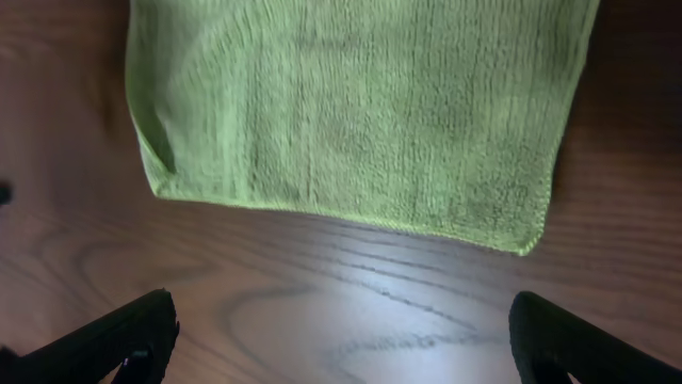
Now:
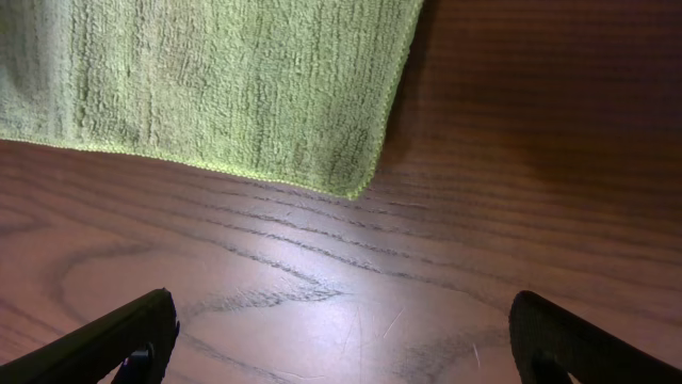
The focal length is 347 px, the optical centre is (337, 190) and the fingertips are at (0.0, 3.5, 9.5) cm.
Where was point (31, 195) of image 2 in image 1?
[206, 244]
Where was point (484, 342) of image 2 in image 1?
out of view
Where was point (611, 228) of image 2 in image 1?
out of view
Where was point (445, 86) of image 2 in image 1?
[606, 140]
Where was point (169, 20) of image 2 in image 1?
[327, 98]
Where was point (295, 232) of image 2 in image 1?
[449, 279]
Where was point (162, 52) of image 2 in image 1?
[321, 124]
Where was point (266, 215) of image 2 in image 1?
[419, 263]
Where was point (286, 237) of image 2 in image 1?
[439, 283]
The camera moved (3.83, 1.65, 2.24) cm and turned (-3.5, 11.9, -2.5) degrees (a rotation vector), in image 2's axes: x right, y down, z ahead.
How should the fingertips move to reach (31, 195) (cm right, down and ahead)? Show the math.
Match in image 1: (206, 244)
Lens distortion: small
Without the rotation = (206, 244) rotated by (3.5, -11.9, 2.5) degrees = (115, 219)
Disparity in x = 115 - 31 = 84 px
Pixels from centre = 115 - 337 = -222 px
Depth = (focal length * move right - pixels from centre * move ahead) / disparity = (347 * 3.83 - (-222) * 2.24) / 84 = (1329.01 - (-497.28)) / 84 = 1826.29 / 84 = 21.7 cm
Right of the camera ~ -19.4 cm
Down from the camera ~ 0.3 cm
Offset = (right, down, depth) - fingertips = (-19.4, 0.3, 21.7) - (0.0, 3.5, 9.5) = (-19.4, -3.2, 12.2) cm
Between the fingers? no
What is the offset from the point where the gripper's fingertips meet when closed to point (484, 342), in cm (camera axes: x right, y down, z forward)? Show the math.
Match in image 1: out of view, so can't triangulate
Depth by eye ~ 15.1 cm
Right of the camera = (x - centre x) * depth / focal length = (484 - 337) * 15.1 / 347 = 6.4 cm
Down from the camera = (y - centre y) * depth / focal length = (342 - 190) * 15.1 / 347 = 6.6 cm
Offset = (right, down, depth) - fingertips = (6.4, 6.6, 15.1) - (0.0, 3.5, 9.5) = (6.4, 3.1, 5.6) cm
Between the fingers? no
